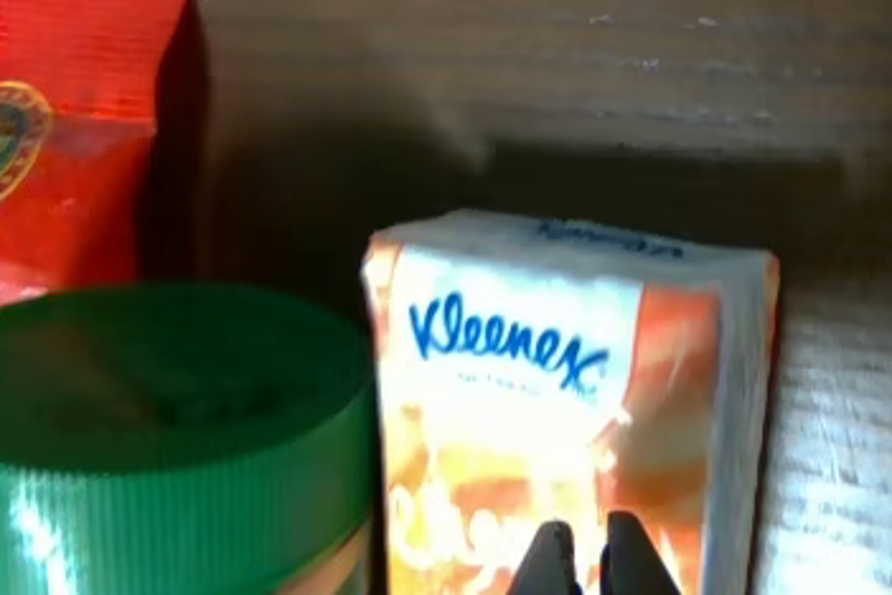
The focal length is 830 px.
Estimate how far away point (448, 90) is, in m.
0.131
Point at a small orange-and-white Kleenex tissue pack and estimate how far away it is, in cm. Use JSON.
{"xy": [573, 331], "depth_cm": 9.9}
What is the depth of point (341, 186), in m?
0.145
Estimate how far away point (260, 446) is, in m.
0.109
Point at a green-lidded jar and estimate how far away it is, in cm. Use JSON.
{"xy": [138, 418], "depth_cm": 11.3}
